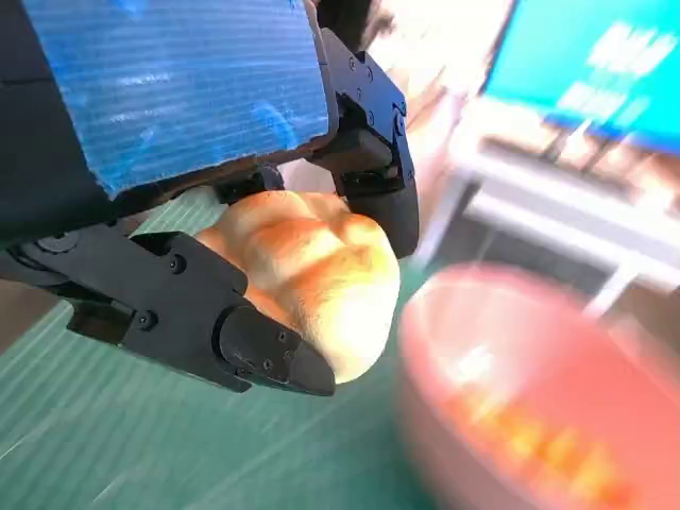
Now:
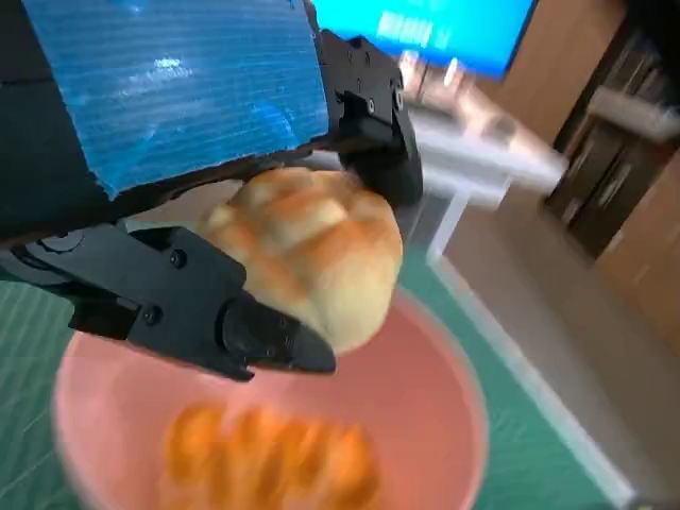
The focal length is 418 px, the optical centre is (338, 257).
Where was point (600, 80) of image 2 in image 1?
out of view
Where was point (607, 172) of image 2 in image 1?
out of view
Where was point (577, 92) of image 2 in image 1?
out of view
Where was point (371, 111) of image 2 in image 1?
on the gripper
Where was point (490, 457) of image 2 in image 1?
out of view
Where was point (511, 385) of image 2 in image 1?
out of view
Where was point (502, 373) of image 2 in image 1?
out of view
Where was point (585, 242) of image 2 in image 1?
out of view
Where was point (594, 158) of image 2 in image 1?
out of view
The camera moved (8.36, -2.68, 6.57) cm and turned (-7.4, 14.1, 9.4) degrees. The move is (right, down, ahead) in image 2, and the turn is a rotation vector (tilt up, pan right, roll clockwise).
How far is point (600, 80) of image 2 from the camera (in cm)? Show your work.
Same point in image 1: out of view, so can't triangulate
Depth ≈ 307.1 cm
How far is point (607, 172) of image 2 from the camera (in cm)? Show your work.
Same point in image 1: out of view, so can't triangulate
Depth ≈ 271.3 cm
